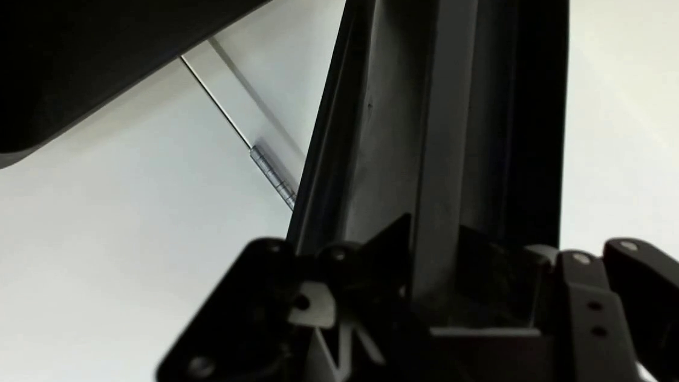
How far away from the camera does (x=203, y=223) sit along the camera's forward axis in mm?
683

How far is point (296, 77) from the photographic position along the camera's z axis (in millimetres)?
741

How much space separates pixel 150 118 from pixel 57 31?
0.174 metres

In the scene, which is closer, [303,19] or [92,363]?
[92,363]

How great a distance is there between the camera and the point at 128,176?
0.676m

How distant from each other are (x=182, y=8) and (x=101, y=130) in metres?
0.239

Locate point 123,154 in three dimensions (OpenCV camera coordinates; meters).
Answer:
(-0.331, -0.056, 0.678)

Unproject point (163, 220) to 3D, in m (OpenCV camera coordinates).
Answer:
(-0.268, 0.045, 0.676)

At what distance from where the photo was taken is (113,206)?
2.188ft

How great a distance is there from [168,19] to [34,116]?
0.677 feet

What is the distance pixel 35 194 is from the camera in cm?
64.9

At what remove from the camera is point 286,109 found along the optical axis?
0.730 meters

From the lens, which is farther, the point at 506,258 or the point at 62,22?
the point at 62,22

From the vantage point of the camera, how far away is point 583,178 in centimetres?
78.4

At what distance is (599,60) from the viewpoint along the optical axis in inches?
32.36

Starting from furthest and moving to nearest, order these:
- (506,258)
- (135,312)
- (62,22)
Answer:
(135,312) → (62,22) → (506,258)

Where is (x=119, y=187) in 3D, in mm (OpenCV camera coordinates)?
(-334, -5, 671)

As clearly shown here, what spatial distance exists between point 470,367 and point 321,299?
43mm

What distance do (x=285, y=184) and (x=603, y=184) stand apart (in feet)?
1.835

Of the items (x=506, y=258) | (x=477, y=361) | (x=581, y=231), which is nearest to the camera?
(x=477, y=361)

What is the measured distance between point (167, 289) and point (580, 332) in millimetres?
660

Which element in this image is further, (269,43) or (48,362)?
(269,43)

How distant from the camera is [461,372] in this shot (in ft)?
0.248
